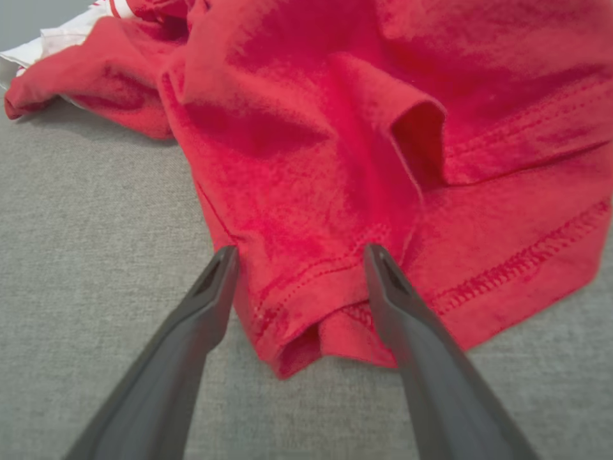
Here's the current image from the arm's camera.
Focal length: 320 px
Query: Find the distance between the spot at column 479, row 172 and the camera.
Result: 109 millimeters
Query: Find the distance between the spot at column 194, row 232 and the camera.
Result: 125 millimeters
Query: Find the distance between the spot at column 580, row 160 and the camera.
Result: 96 millimeters
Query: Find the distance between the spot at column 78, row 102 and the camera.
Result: 153 millimeters
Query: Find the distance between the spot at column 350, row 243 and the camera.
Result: 109 millimeters
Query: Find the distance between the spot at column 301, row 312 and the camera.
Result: 94 millimeters
